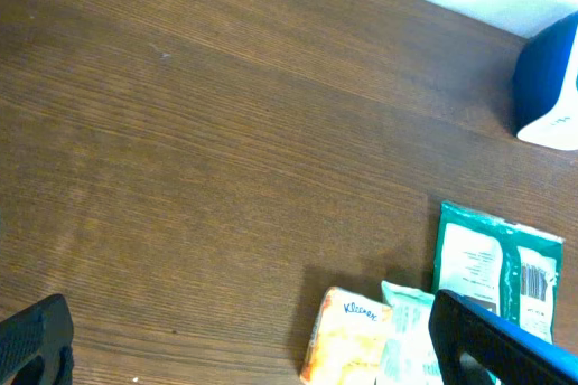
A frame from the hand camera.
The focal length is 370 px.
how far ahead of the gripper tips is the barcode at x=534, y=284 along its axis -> 195 mm
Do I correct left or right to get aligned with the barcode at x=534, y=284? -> right
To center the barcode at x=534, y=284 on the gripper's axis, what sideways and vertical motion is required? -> 269 mm to the right / 164 mm down
